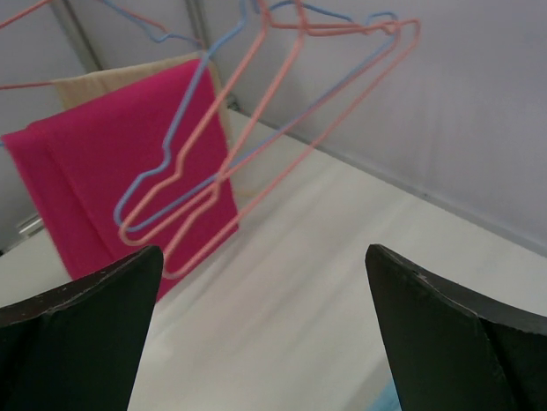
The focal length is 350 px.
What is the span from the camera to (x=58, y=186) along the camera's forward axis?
13.89 inches

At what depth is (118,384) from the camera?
10.8 cm

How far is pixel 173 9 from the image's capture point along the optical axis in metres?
0.793

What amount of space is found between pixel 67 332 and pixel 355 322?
1.622ft

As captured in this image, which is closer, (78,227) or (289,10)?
(78,227)

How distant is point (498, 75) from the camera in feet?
1.573

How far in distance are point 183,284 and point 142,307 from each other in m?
0.492

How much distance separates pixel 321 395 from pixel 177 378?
0.206 meters

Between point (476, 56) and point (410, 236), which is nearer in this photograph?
point (476, 56)

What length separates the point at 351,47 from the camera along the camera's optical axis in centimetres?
61.3

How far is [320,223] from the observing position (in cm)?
65.4

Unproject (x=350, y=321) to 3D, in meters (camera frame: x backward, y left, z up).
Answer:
(-0.522, -0.116, -0.176)

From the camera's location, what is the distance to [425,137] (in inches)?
24.40

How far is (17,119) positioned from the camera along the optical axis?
2.181 ft

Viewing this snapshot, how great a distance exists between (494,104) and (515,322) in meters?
0.542

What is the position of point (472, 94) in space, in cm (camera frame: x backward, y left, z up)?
(-51.9, -30.2, 16.7)

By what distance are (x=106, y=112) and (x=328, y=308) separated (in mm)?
410

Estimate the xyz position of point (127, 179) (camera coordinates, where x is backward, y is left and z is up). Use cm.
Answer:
(-41.3, 17.6, 3.1)

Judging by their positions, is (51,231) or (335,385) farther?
(335,385)

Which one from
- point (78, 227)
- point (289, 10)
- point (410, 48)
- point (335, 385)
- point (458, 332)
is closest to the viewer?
point (458, 332)

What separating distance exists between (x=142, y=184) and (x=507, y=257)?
577 millimetres

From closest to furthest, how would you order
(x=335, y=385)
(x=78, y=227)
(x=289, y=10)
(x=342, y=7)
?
(x=78, y=227)
(x=335, y=385)
(x=342, y=7)
(x=289, y=10)

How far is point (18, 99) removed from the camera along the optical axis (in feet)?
2.139
